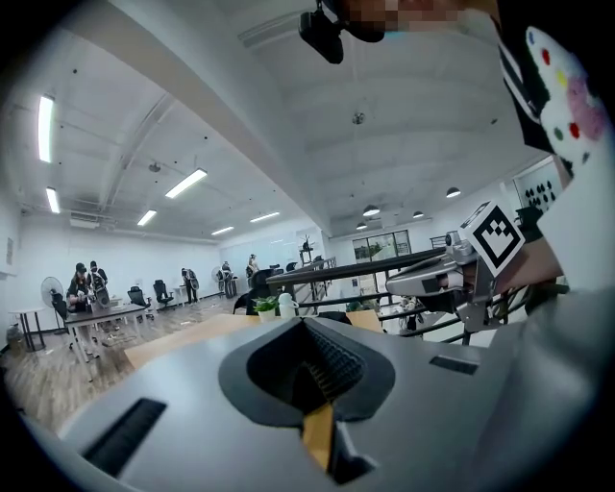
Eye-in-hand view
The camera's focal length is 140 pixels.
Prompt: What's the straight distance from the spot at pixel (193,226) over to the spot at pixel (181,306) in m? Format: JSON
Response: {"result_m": 3.35}

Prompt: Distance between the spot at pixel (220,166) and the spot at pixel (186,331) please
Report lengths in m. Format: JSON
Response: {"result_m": 3.61}

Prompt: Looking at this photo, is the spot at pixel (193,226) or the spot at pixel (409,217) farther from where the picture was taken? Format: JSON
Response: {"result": "spot at pixel (409,217)"}

